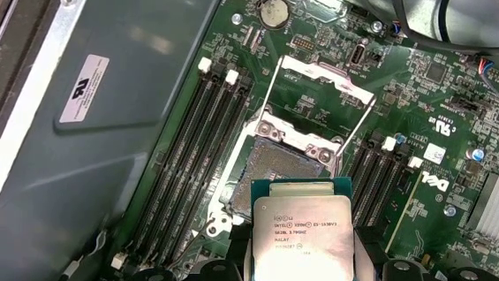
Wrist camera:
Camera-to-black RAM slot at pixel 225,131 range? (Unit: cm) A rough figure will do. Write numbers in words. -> twenty-five centimetres
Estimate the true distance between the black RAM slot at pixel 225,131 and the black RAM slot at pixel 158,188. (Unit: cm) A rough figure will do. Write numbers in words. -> six centimetres
